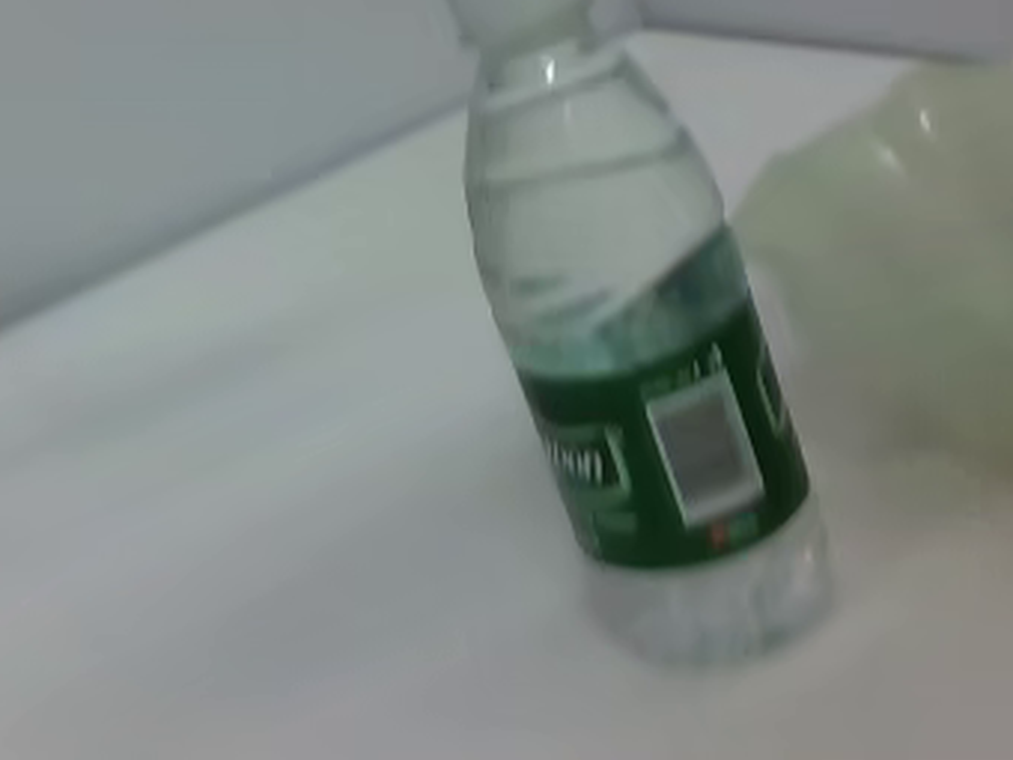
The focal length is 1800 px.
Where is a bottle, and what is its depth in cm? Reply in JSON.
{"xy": [606, 242], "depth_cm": 41.3}
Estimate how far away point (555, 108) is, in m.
0.41
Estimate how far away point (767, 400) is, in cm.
42.5
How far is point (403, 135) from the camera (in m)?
0.96
